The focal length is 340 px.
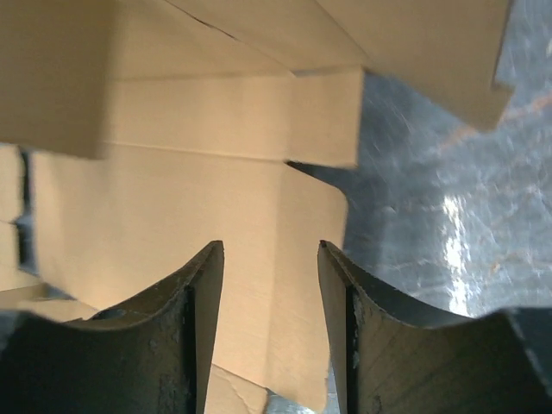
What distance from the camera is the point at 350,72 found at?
0.231 metres

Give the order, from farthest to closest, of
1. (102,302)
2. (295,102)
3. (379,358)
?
1. (102,302)
2. (295,102)
3. (379,358)

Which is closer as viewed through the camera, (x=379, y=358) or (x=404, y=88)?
(x=379, y=358)

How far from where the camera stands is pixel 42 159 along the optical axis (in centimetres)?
38.1

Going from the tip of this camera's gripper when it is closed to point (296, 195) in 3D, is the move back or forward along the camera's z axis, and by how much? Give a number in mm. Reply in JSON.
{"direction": "forward", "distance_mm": 111}

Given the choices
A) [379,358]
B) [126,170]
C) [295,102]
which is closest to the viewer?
[379,358]

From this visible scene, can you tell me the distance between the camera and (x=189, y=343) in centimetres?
8.8

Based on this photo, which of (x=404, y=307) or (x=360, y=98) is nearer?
(x=404, y=307)

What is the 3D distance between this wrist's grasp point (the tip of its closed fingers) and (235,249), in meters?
0.143

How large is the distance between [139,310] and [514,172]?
0.224 meters

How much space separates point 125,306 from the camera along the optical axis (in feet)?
0.267

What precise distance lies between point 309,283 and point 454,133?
0.484 ft

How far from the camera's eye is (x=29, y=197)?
39.8cm

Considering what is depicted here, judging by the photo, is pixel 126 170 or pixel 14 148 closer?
pixel 126 170

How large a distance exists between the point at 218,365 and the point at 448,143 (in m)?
0.266

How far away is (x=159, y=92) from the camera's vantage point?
0.305 m

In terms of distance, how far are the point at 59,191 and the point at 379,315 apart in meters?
0.403

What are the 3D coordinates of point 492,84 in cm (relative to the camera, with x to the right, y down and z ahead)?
(13.2, -7.4, 20.2)

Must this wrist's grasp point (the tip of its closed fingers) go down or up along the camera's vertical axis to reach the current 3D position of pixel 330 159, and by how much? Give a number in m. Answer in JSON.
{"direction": "up", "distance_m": 0.053}

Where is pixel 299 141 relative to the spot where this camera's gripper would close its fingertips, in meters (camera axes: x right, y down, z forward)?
(0.021, -0.068, 0.105)

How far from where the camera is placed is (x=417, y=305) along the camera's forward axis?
3.12 inches

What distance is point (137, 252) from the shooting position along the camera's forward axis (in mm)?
334

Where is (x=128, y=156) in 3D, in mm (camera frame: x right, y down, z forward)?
(-142, -50, 326)

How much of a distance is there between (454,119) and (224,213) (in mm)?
185

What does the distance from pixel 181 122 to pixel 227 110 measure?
0.048 meters

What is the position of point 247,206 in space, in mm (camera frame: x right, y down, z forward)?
(-23, -1, 279)

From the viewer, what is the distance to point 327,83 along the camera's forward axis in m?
0.239
